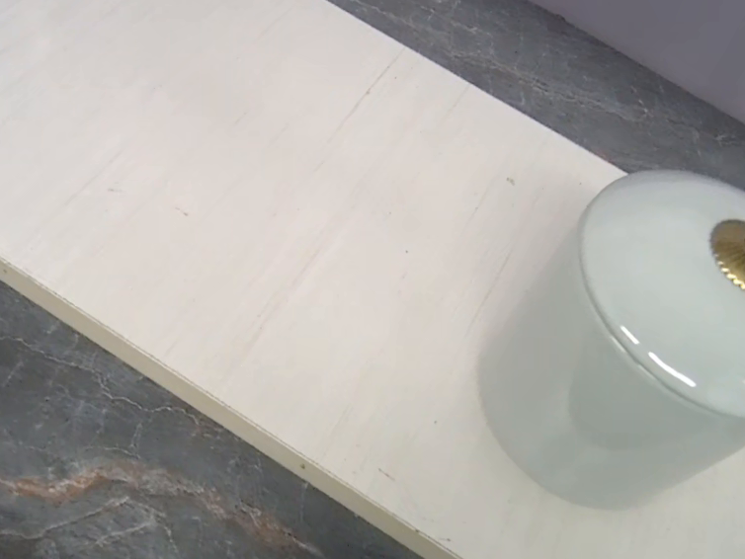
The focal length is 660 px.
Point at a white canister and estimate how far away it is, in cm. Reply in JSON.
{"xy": [667, 346], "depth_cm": 16.0}
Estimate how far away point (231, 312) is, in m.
0.234
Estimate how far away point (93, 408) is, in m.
0.276
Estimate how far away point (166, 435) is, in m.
0.277
